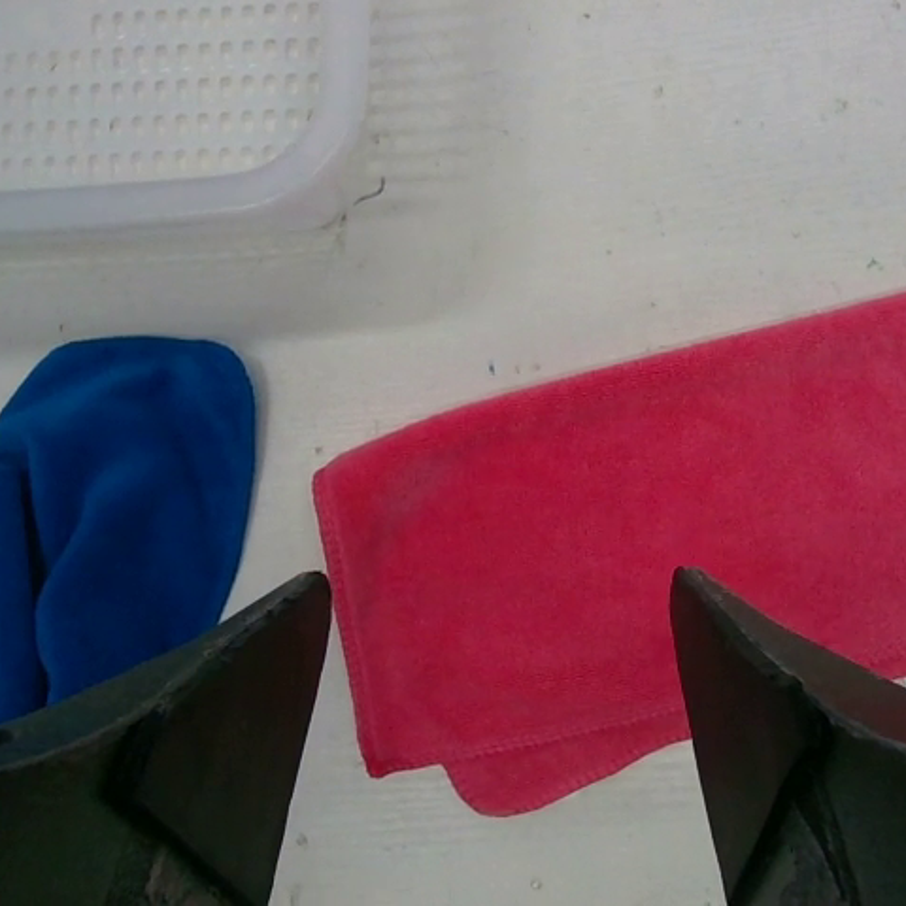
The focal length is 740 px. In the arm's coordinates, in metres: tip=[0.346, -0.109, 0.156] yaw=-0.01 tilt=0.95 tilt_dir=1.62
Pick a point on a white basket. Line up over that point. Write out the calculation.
White basket: pixel (83, 114)
Where the gripper would land: (544, 558)
Gap right in the picture ~ -0.198 m
Gap up in the picture ~ 0.187 m
Picture right, in the arm's axes = (cos(yaw), sin(yaw)) = (cos(-0.01), sin(-0.01)) = (1.000, -0.010)
Picture up, in the arm's axes = (-sin(yaw), cos(yaw)) = (0.010, 1.000)
Move = gap right * picture right + gap up * picture up = -0.198 * (1.000, -0.010) + 0.187 * (0.010, 1.000) = (-0.196, 0.189) m
New position = tip + move = (0.346, -0.109) + (-0.196, 0.189) = (0.150, 0.080) m
Length of the move = sqrt((-0.196)**2 + 0.189**2) = 0.272 m
Lined up before moving (within 0.02 m)? 0.272 >= 0.02, so no
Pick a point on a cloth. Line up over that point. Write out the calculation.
Cloth: pixel (901, 472)
Where the gripper would land: (544, 558)
Gap right in the picture ~ 0.138 m
Gap up in the picture ~ 0.033 m
Picture right, in the arm's axes = (cos(yaw), sin(yaw)) = (cos(-0.01), sin(-0.01)) = (1.000, -0.010)
Picture up, in the arm's axes = (-sin(yaw), cos(yaw)) = (0.010, 1.000)
Move = gap right * picture right + gap up * picture up = 0.138 * (1.000, -0.010) + 0.033 * (0.010, 1.000) = (0.138, 0.032) m
New position = tip + move = (0.346, -0.109) + (0.138, 0.032) = (0.484, -0.077) m
Length of the move = sqrt(0.138**2 + 0.032**2) = 0.142 m
Lined up before moving (within 0.02 m)? 0.142 >= 0.02, so no
